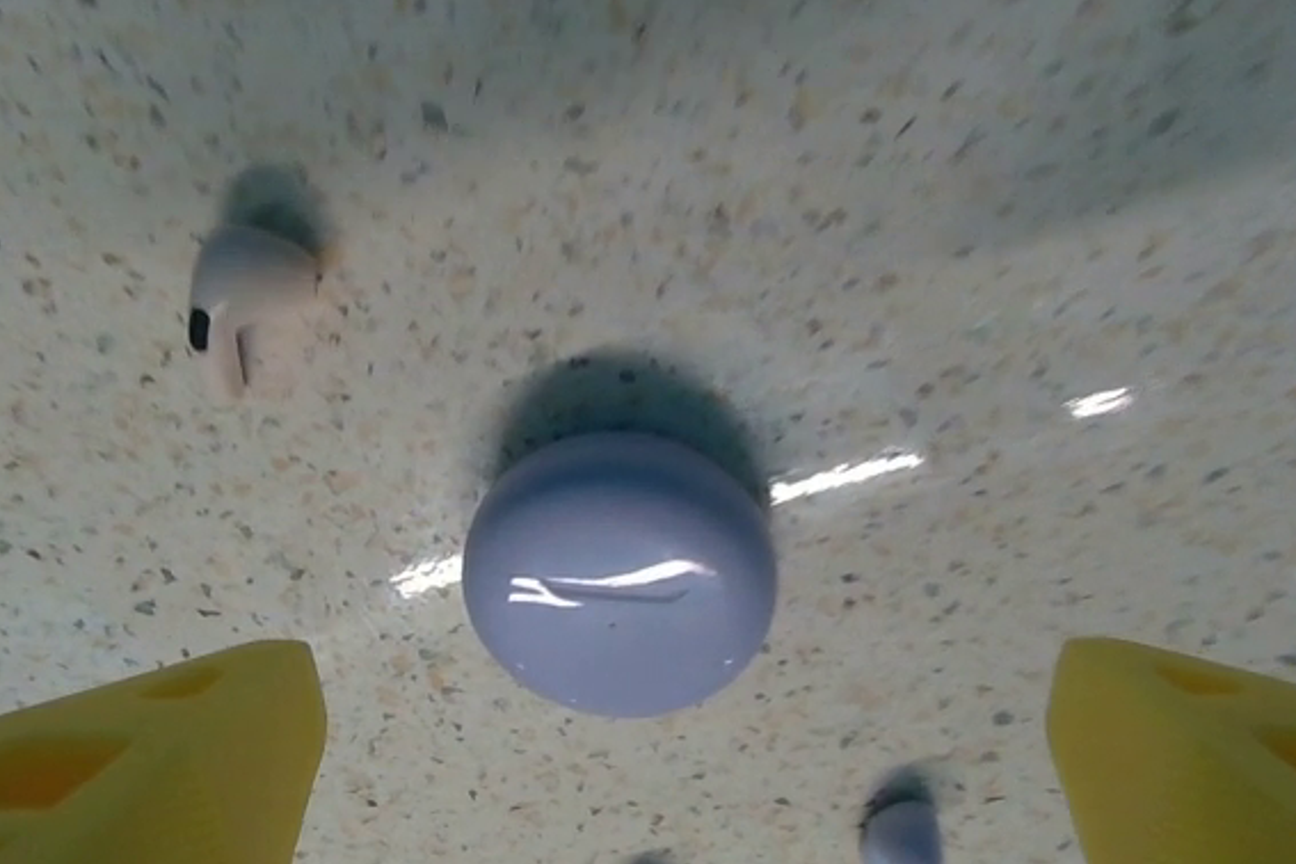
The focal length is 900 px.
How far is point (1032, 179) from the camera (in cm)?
12.3
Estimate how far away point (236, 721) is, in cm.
7.8
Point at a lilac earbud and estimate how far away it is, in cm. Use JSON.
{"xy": [901, 842], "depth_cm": 16.8}
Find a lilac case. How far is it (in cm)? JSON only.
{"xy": [618, 572], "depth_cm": 12.9}
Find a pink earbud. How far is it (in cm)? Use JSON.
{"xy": [245, 302], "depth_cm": 12.4}
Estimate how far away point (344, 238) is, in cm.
13.2
